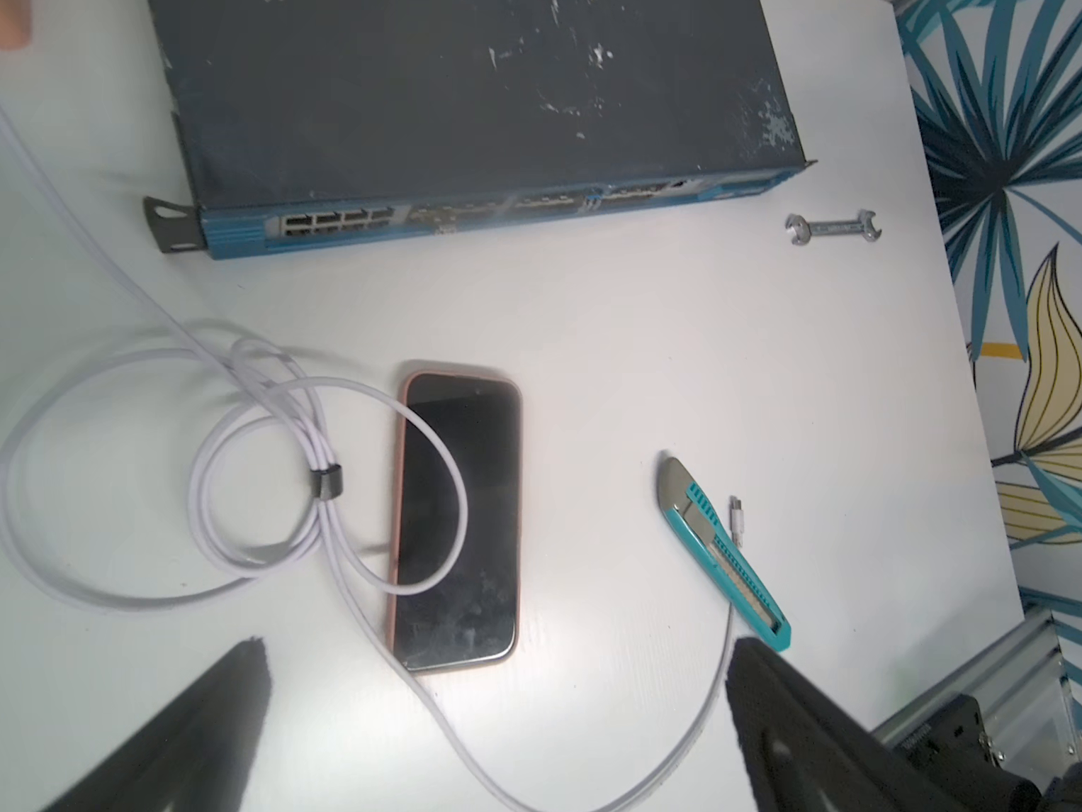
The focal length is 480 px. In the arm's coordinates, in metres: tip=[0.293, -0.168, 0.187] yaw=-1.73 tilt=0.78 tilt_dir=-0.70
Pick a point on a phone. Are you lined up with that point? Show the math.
Phone: at (452, 627)
Going straight down, the gripper lands at: (350, 552)
Gap right in the image ≈ 0.055 m
Gap up in the image ≈ -0.040 m
Image right, in the arm's axes = (cos(yaw), sin(yaw)) = (cos(-1.73), sin(-1.73)) = (-0.159, -0.987)
Image up, in the arm's axes = (-sin(yaw), cos(yaw)) = (0.987, -0.159)
Move = gap right · image right + gap up · image up = 0.055 · (-0.159, -0.987) + (-0.040) · (0.987, -0.159) = (-0.048, -0.048) m
New position = tip + move = (0.293, -0.168) + (-0.048, -0.048) = (0.245, -0.216) m
Distance to move = √((-0.048)² + (-0.048)²) = 0.068 m
Lined up (within 0.02 m)? 0.068 ≥ 0.02, so no
